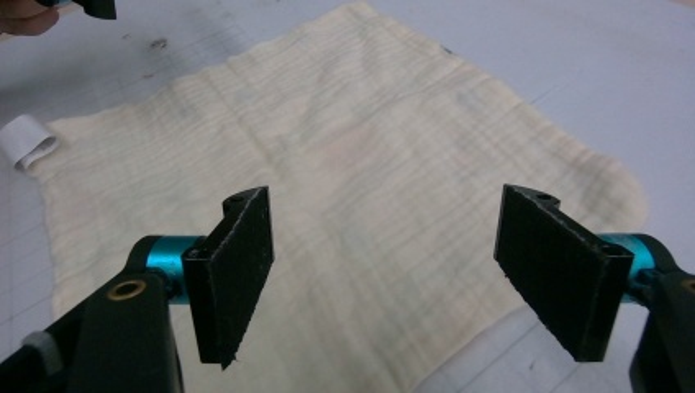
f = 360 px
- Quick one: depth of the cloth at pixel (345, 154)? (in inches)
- Around 8.7 inches.
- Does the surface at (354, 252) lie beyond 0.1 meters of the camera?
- Yes.
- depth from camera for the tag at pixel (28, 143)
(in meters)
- Around 0.249 meters.
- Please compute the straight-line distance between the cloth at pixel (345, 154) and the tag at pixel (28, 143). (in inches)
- Around 8.9 inches.
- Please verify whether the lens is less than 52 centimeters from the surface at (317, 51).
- Yes.
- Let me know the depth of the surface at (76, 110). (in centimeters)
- Around 29.8 centimeters.
